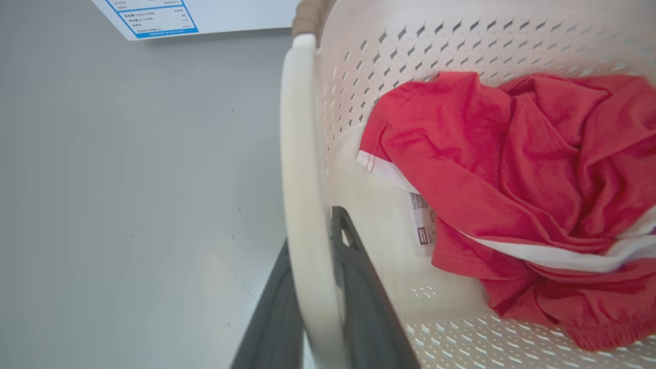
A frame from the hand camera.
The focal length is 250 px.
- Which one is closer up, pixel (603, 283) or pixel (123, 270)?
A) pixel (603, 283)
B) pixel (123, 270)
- A)
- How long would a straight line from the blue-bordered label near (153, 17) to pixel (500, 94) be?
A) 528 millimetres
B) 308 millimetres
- B)
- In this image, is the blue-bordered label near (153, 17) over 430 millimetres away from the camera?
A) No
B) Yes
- A)
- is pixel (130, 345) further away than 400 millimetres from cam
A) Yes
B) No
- B)
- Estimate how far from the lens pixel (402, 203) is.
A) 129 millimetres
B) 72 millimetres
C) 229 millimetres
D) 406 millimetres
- C)
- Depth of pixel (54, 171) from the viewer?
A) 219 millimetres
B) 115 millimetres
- A)
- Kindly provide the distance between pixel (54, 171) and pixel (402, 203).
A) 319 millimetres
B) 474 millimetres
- A)
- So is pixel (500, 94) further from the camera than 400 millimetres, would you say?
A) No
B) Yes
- A)
